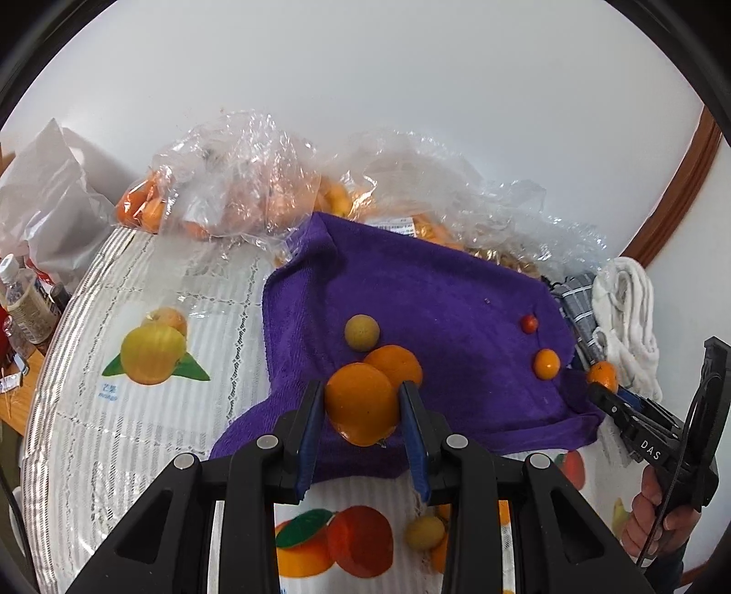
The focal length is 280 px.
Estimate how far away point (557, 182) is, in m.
0.343
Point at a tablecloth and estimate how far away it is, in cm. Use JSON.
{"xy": [151, 283], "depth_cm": 19.2}
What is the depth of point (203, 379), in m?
0.166
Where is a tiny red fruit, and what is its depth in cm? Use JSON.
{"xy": [529, 323], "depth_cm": 29.5}
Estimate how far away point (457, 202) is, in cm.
30.9
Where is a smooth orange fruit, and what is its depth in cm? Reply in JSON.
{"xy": [361, 411], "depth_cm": 10.4}
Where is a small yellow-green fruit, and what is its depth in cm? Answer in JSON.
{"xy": [362, 332], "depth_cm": 20.3}
